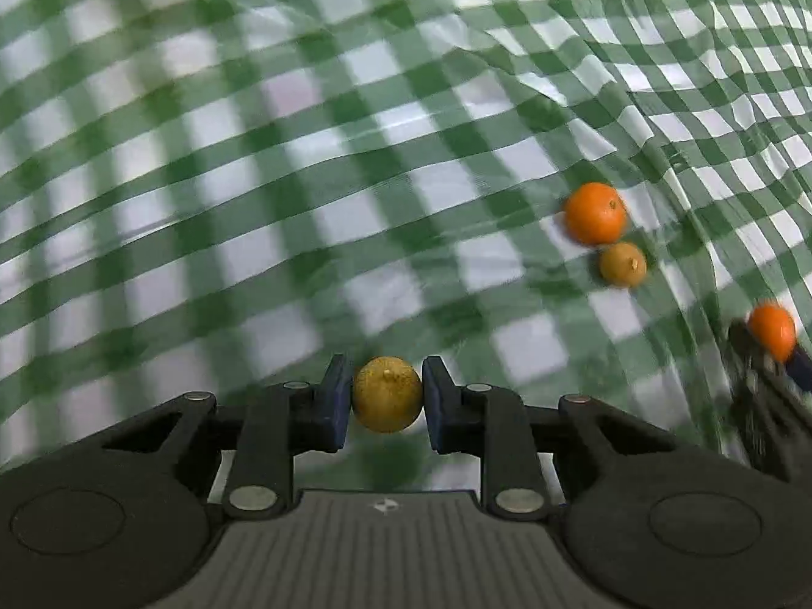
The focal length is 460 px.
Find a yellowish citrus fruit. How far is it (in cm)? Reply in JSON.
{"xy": [388, 403], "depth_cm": 12.3}
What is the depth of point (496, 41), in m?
0.315
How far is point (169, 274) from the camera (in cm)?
24.7
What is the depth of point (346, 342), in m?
0.228
